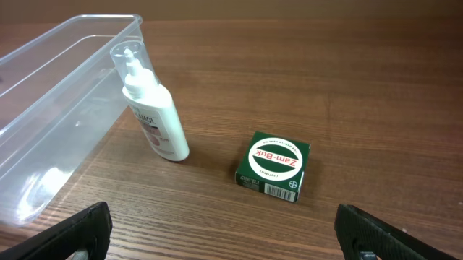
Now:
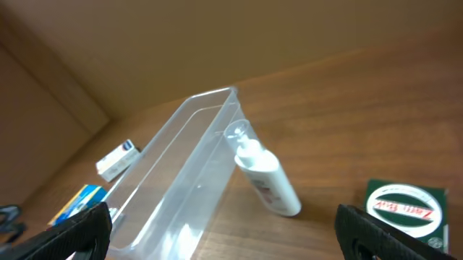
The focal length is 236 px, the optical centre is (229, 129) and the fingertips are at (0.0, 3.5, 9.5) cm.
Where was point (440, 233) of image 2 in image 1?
[298, 178]
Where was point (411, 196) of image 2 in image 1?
[285, 148]
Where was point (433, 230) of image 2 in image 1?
[294, 175]
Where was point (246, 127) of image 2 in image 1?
[139, 49]
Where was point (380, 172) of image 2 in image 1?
[265, 128]
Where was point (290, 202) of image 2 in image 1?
[178, 146]
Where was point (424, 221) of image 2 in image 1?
[289, 167]
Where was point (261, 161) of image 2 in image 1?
[151, 94]
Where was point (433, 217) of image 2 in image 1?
[296, 164]
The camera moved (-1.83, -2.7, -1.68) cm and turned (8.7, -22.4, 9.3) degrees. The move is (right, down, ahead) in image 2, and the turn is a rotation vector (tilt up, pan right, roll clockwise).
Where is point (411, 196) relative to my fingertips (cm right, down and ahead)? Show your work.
In image 1: (285, 148)
Lens distortion: small, but there's too little parallax to triangulate reliably
Depth ≈ 22.5 cm
Right of the camera ≈ 17.7 cm
Down from the camera ≈ 6.6 cm
From the fingertips = (right, down, depth) − fingertips = (17.7, 6.6, 22.5) − (0.0, 3.5, 9.5) = (17.7, 3.1, 13.0) cm
Between the fingers? no
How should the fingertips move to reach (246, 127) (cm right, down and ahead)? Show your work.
In image 1: (139, 49)
Lens distortion: small
Corrected for the turn = (139, 49) rotated by (-8.7, 22.4, -9.3) degrees = (229, 98)
Shift in y = 98 − 127 = -29 px
Pixels from centre = 98 − 129 = -31 px
Depth = (focal length × move down − pixels from centre × move ahead) / shift = (236 × (-2.7) − (-31) × (-1.68)) / (-29) = (-637.2 − 52.08) / (-29) = -689.28 / (-29) = 23.8 cm
Right of the camera = (x − centre x) × depth / focal length = (246 − 229) × 23.8 / 236 = 1.7 cm
Down from the camera = (y − centre y) × depth / focal length = (127 − 129) × 23.8 / 236 = -0.2 cm
From the fingertips = (right, down, depth) − fingertips = (1.7, -0.2, 23.8) − (0.0, 3.5, 9.5) = (1.7, -3.7, 14.3) cm
Between the fingers? no
